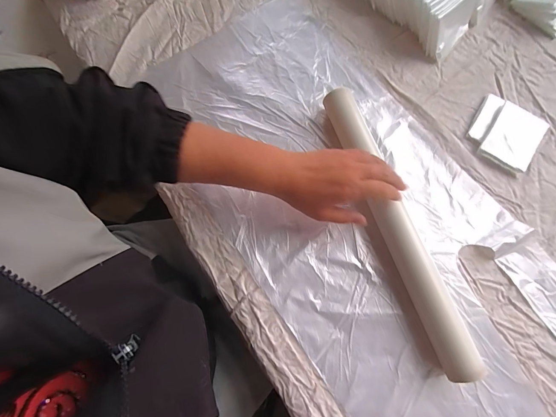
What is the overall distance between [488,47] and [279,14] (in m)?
0.327

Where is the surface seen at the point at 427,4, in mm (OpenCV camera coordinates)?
(206, -281, 407)

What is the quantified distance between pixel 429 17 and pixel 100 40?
48.5cm

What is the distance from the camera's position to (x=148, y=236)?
1.551 ft

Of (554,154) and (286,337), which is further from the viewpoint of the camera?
(554,154)

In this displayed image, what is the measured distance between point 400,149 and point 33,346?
414 mm

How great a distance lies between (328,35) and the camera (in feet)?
1.484

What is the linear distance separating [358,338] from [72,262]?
0.292 m

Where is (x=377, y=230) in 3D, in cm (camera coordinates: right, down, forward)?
(12.3, 2.7, 36.3)

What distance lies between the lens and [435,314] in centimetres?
32.9

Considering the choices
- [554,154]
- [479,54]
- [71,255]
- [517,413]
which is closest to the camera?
[71,255]

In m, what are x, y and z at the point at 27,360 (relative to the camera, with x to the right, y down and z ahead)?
(-0.116, 0.070, 0.136)

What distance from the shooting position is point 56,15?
0.479m

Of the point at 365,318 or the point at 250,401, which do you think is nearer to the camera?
the point at 365,318

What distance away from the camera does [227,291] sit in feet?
1.168

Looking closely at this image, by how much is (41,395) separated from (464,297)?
1.315 feet

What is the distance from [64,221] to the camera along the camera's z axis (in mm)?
215

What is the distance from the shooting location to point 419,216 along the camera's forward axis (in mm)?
376

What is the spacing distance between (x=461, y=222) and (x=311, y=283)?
207mm

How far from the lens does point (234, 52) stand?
43.8 centimetres

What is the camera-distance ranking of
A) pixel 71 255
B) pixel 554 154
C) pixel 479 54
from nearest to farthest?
pixel 71 255, pixel 554 154, pixel 479 54

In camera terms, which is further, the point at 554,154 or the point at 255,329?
the point at 554,154

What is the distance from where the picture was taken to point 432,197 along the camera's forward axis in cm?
38.4
